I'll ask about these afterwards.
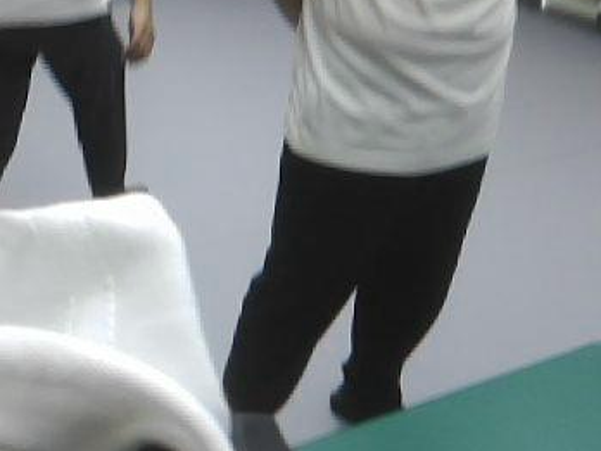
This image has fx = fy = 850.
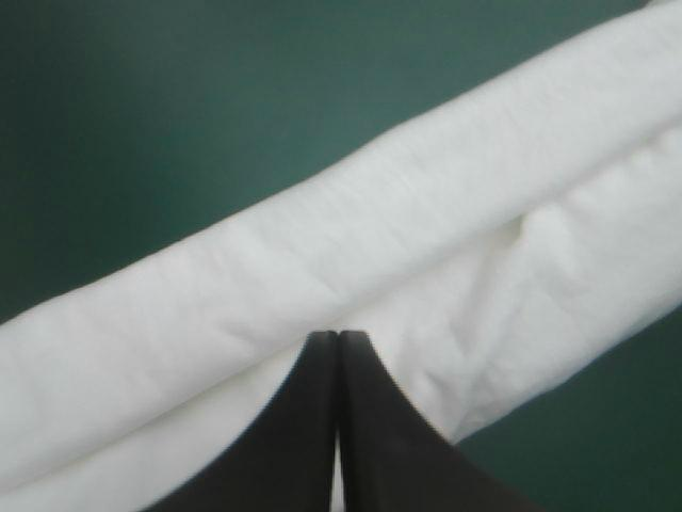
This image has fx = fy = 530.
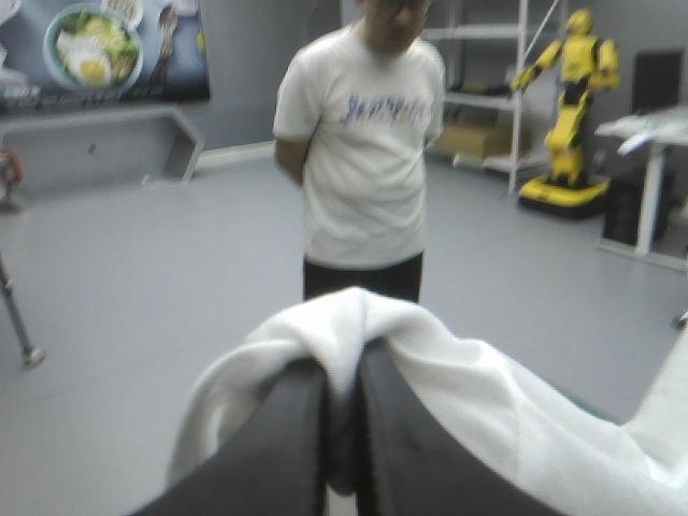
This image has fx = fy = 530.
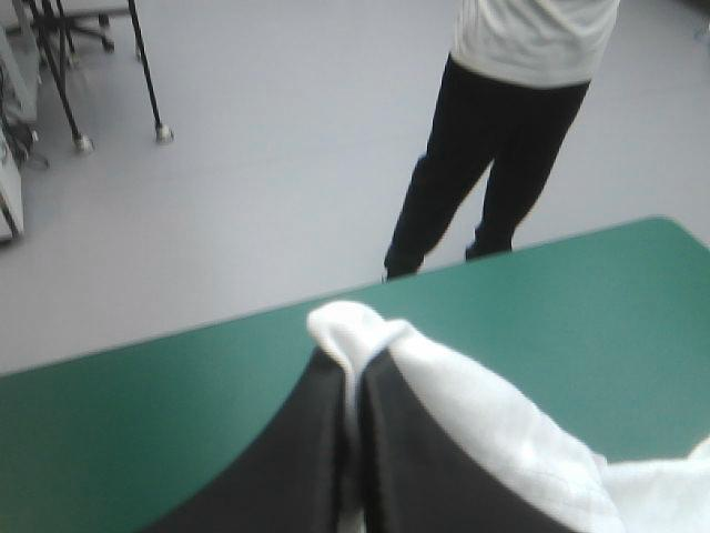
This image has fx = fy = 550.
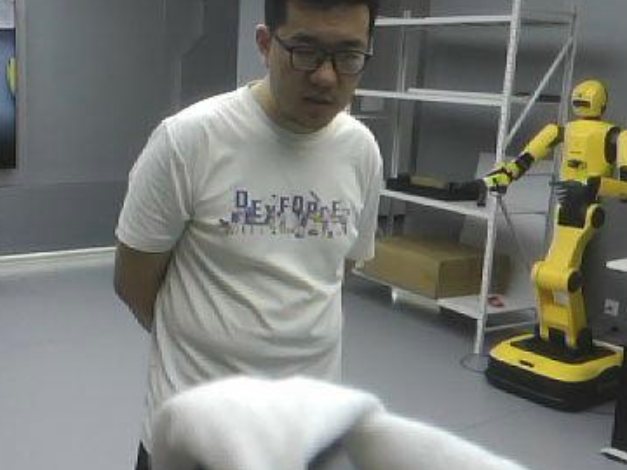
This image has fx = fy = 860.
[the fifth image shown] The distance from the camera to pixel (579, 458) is 3.64 m.
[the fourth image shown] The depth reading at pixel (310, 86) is 3.14 m.
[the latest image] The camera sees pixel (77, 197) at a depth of 5.81 m.
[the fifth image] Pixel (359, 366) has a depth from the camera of 4.58 m.
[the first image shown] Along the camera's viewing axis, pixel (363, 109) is 1.38 m out.
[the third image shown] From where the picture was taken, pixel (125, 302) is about 3.00 m away.
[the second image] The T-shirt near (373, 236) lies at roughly 0.21 m from the camera.
